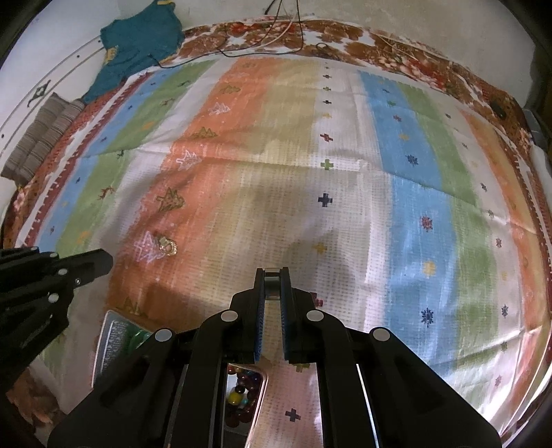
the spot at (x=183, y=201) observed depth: 241 millimeters.
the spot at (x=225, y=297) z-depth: 192 millimeters.
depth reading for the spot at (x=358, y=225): 217 millimeters.
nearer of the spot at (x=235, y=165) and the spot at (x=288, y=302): The spot at (x=288, y=302).
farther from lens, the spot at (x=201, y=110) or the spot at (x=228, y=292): The spot at (x=201, y=110).
